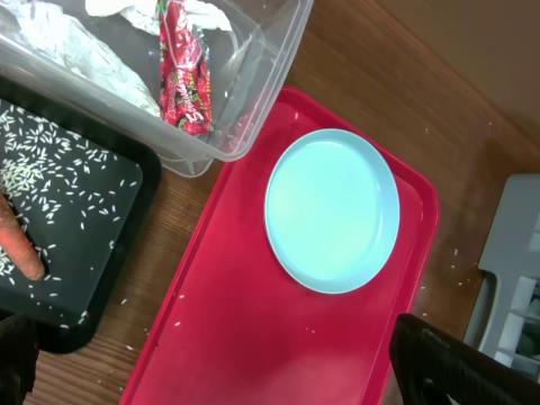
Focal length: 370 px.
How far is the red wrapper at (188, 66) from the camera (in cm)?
36.2
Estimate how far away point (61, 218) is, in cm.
32.8
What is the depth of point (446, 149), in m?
0.508
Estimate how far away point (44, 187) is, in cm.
32.3
